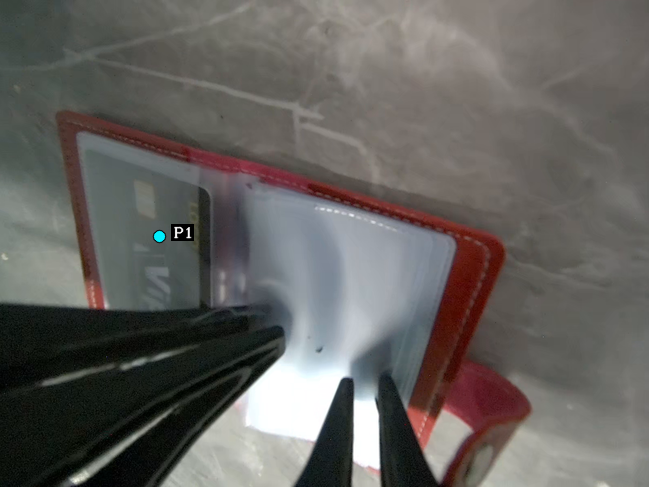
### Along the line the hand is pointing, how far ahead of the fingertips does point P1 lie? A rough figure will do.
around 0.03 m

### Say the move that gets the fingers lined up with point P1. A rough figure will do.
left 0.08 m, then up 0.04 m

